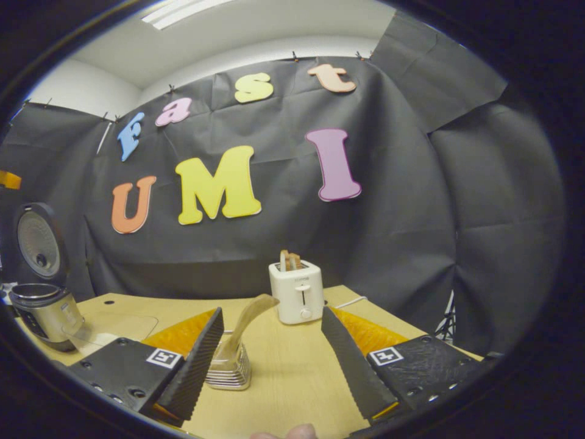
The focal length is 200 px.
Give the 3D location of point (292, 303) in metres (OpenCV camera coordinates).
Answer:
(0.004, 0.239, 0.466)

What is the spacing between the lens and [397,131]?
657 millimetres

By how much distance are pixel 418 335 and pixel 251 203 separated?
0.690 m

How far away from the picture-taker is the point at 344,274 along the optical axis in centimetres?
72.3

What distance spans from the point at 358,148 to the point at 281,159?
294 millimetres

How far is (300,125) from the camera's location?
2.384 ft

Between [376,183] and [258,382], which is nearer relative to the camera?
[258,382]

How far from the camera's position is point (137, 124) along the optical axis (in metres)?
0.832

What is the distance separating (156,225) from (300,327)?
741mm

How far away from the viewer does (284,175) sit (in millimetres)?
716

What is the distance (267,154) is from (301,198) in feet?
0.778

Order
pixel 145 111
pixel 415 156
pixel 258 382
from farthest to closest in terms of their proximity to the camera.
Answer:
pixel 145 111, pixel 415 156, pixel 258 382

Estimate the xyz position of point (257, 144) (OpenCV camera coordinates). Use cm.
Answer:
(-12.9, -33.9, 74.1)

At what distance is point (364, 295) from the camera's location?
2.250 ft

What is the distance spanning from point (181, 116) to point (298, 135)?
0.655 meters

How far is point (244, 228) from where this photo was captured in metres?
0.708

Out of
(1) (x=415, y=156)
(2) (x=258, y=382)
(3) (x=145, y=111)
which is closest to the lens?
(2) (x=258, y=382)

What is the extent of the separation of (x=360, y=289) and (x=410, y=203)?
1.347ft

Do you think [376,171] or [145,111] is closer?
[376,171]

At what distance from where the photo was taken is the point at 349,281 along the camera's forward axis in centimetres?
72.0

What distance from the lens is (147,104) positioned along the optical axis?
2.815 feet

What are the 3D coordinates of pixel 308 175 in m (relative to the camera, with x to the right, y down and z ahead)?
(0.060, -0.180, 0.703)

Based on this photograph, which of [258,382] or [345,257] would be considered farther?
[345,257]
